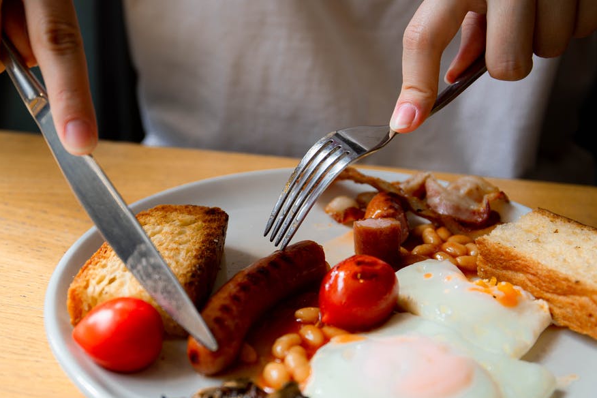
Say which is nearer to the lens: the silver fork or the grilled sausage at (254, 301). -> grilled sausage
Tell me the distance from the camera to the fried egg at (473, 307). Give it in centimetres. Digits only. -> 32.9
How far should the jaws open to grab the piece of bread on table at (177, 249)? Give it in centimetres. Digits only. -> 8.1
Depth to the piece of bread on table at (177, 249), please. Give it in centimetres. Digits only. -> 36.7
